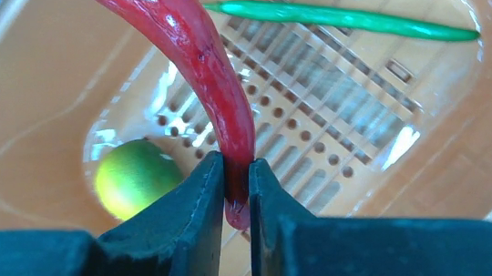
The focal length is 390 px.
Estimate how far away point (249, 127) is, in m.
0.13
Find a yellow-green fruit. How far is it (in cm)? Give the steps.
Position in the image: (138, 174)
Opposite edges: (100, 198), (165, 154)
Span in pixels = √((165 - 100)² + (198 - 154)²) = 78 px
True span ≈ 6.2 cm
Depth = focal length × true span / span in pixels = 390 × 6.2 / 78 = 31.0 cm
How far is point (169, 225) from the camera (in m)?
0.08
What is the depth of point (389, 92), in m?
0.33
